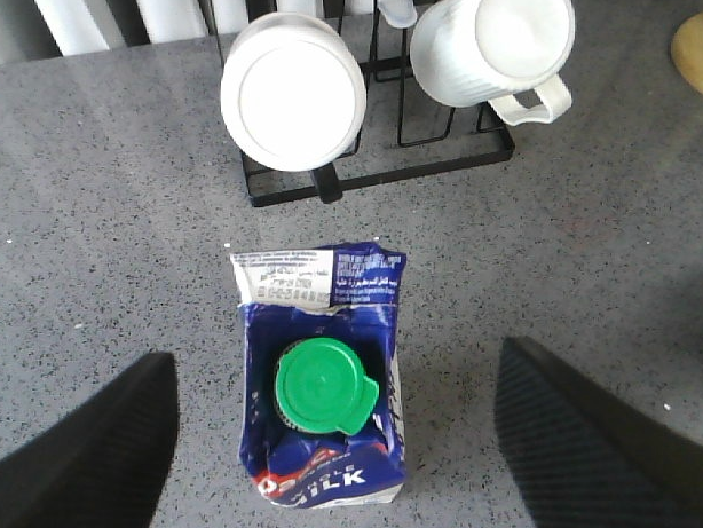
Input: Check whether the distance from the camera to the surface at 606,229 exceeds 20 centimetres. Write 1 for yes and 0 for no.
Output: 1
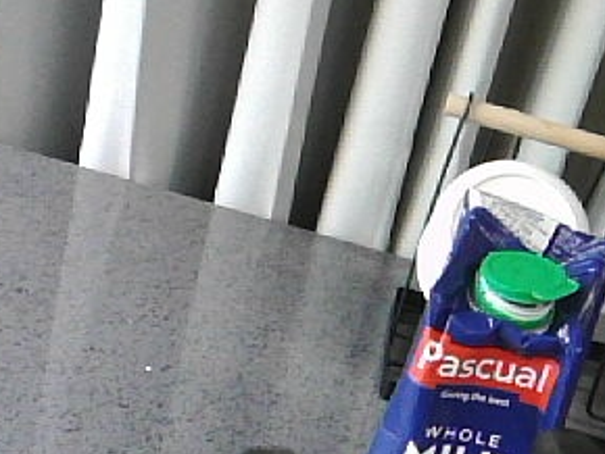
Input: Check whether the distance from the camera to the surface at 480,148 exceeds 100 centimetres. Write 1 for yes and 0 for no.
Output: 0
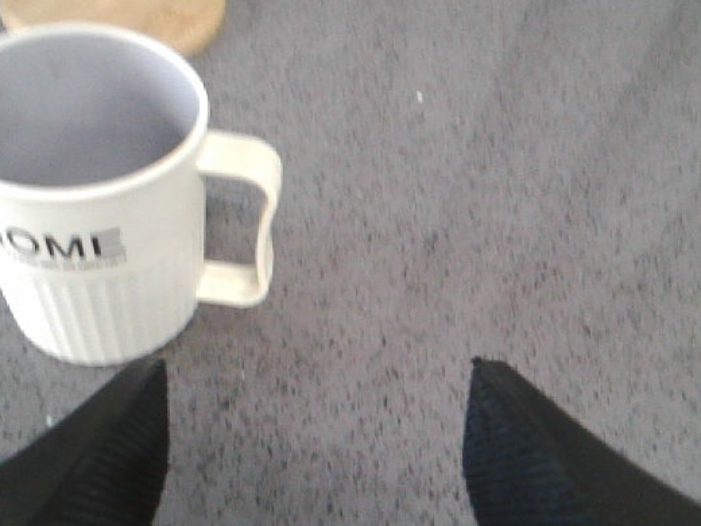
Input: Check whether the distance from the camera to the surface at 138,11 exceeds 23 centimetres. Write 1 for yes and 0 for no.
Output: 1
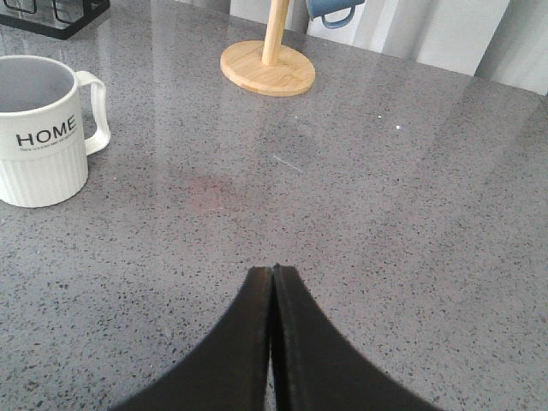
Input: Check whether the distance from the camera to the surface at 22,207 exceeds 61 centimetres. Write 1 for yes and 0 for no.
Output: 0
